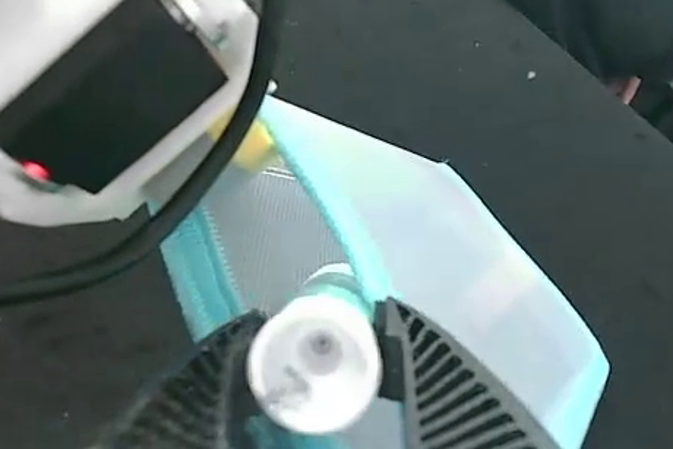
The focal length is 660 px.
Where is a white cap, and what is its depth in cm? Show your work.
Location: (315, 369)
Edges: (273, 417), (361, 313)
Size in the image = √((361 − 273)² + (417 − 313)²) = 136 px
Actual size ≈ 2.3 cm
Depth = focal length × actual size ÷ size in the image = 660 × 2.3 ÷ 136 = 11.2 cm
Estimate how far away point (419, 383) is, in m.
0.103
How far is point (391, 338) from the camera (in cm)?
11.7
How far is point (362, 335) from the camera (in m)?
0.114
